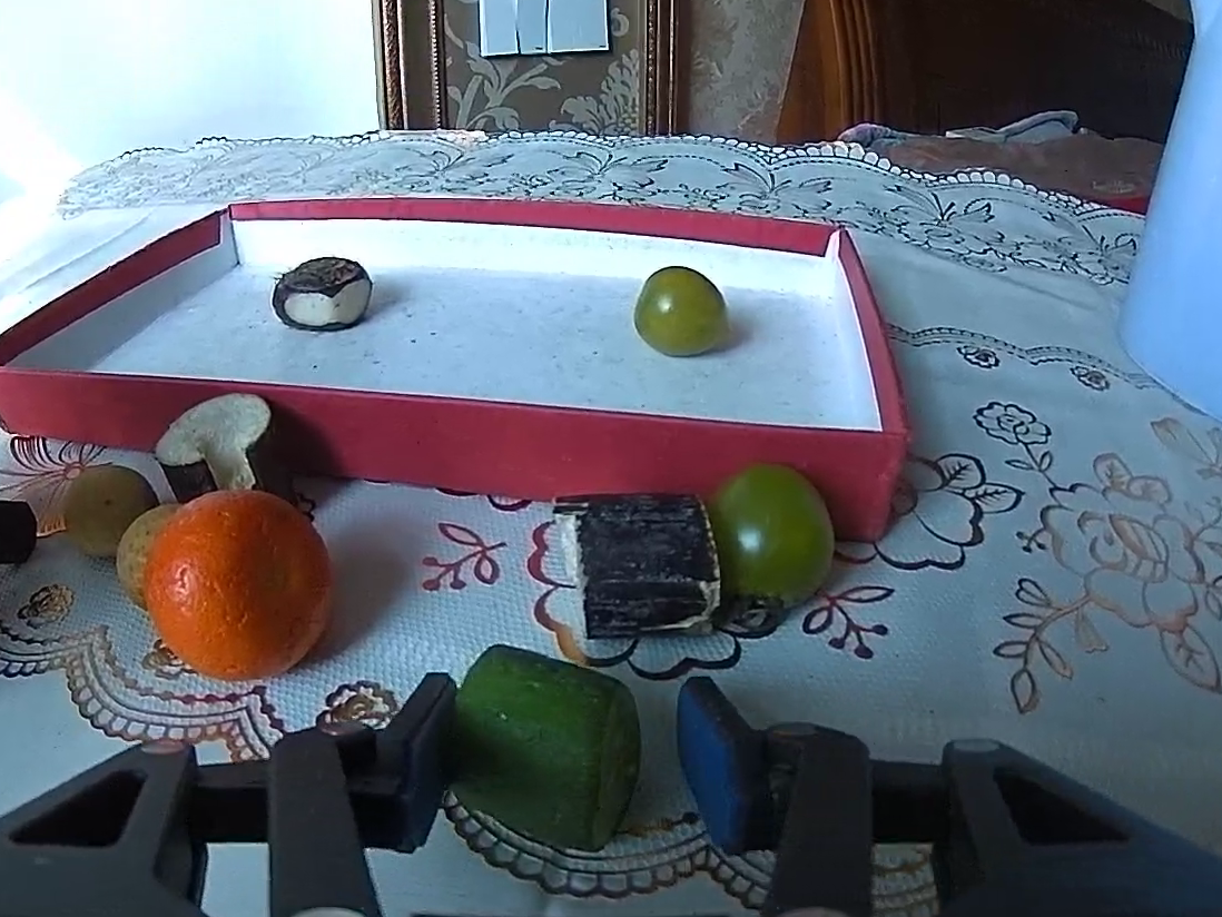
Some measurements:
Query: In this image, is the small green fruit narrower than 6cm? Reply YES or NO.
Result: YES
Query: the green tomato vs the red tray, which is further away
Result: the red tray
Query: Find the distance between the small green fruit and the camera. In centimeters, please.
Result: 29.0cm
